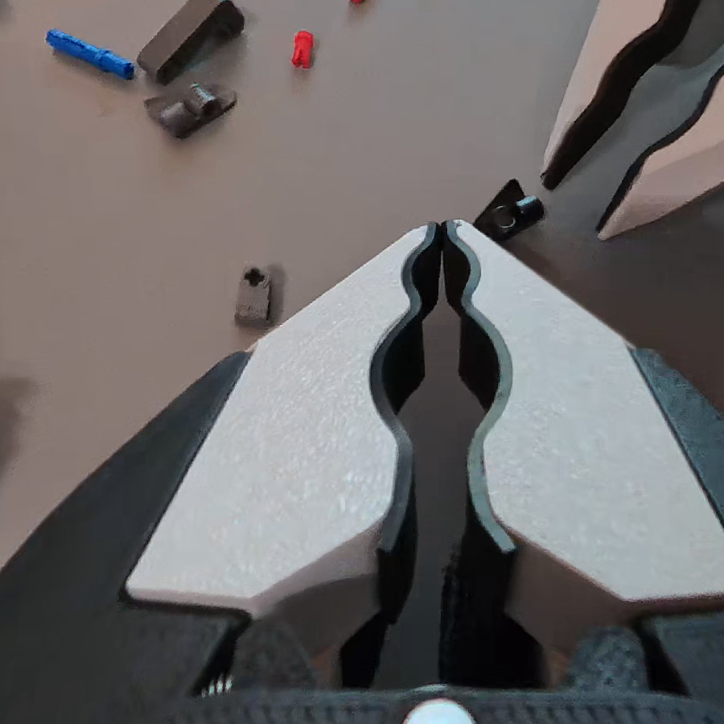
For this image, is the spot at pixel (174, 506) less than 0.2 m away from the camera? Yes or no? Yes.
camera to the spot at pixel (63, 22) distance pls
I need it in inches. About 7.5 in.
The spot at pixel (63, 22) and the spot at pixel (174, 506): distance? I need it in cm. About 17.4 cm apart.
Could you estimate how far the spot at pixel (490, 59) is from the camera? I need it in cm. The spot at pixel (490, 59) sits about 19.3 cm away.
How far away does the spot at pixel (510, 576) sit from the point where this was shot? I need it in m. The spot at pixel (510, 576) sits about 0.071 m away.
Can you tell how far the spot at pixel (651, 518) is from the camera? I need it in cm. I'd estimate 6.9 cm.
